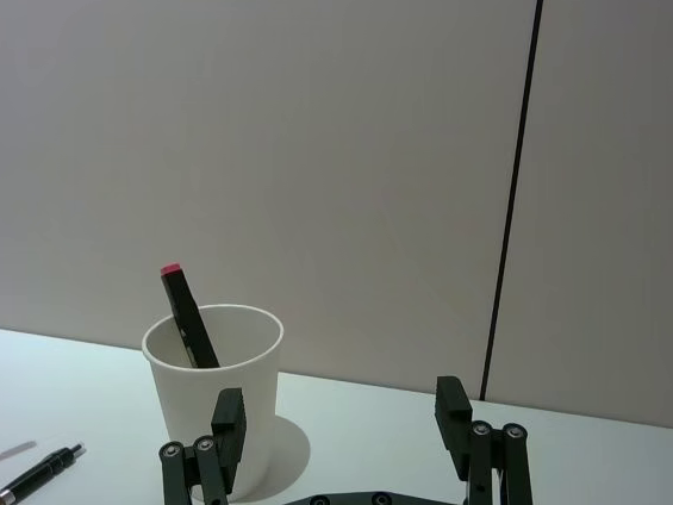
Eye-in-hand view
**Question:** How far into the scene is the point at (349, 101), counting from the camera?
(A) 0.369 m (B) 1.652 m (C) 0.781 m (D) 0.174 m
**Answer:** A

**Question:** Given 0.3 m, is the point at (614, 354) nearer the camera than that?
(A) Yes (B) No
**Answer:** B

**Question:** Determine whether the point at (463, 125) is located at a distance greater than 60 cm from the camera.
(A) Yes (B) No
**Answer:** B

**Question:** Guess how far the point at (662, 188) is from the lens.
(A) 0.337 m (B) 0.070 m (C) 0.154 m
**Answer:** A

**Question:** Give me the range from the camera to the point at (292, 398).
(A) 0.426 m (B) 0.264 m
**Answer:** A

